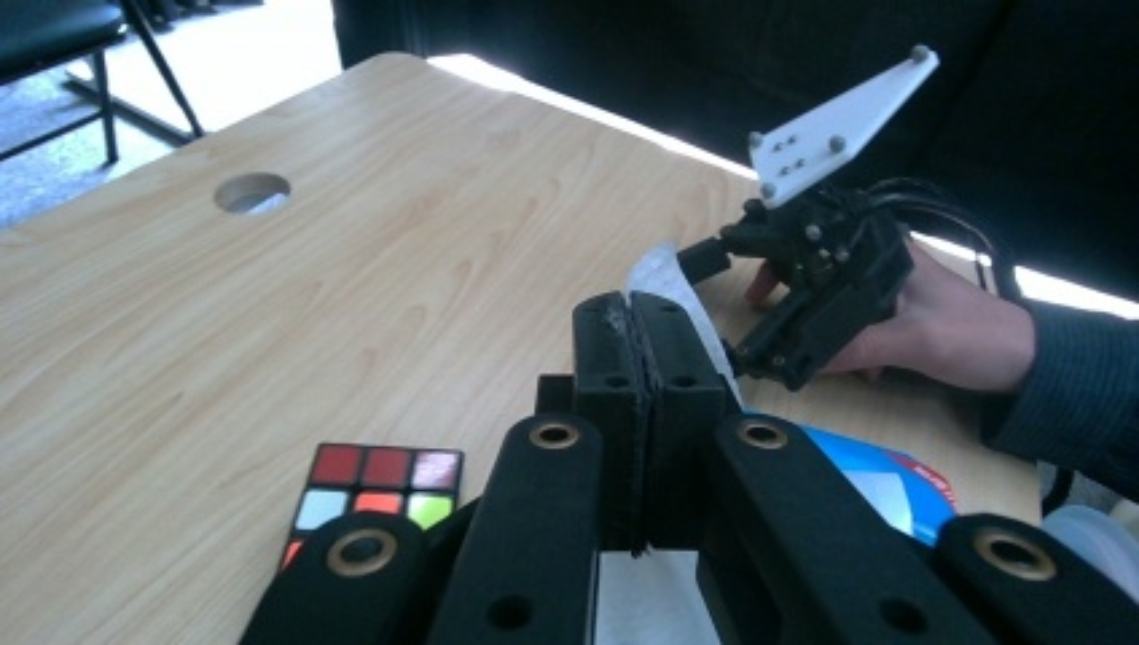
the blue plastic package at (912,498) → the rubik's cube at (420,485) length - 0.176 m.
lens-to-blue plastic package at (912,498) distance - 0.205 m.
